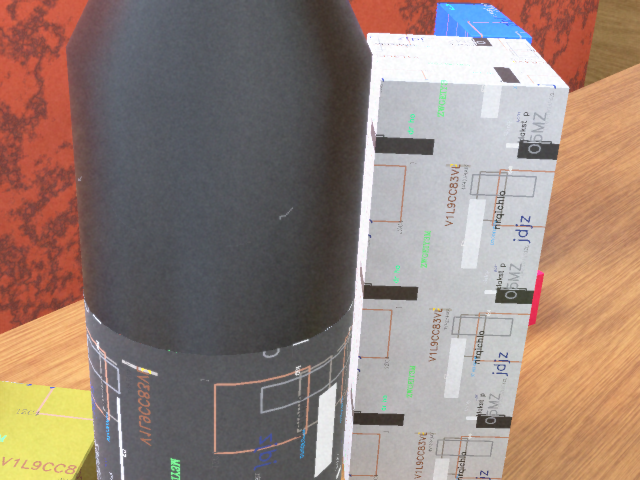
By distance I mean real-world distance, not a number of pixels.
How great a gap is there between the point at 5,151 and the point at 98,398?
55.3 centimetres

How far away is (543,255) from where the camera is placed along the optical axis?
0.680m

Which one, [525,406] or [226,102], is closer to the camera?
[226,102]

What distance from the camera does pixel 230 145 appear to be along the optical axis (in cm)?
23.4

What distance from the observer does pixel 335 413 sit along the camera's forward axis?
30.0cm

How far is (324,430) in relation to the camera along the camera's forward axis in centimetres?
29.6

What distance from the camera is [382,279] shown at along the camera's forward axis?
1.240 feet

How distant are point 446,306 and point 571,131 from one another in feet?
1.992

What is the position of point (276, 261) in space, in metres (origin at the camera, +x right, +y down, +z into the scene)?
(-0.012, 0.006, 0.254)

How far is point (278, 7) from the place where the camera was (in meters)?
0.233

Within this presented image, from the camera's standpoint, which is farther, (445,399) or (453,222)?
(445,399)

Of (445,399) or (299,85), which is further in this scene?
(445,399)

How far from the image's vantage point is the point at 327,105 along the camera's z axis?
0.796 ft

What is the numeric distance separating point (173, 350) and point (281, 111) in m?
0.077

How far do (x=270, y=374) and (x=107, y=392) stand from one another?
0.178 ft

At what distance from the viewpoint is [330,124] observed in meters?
0.246

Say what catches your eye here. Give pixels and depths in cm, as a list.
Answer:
- box [447,252]: 37.3 cm

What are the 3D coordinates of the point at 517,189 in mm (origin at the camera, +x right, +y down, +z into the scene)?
(78, -20, 362)
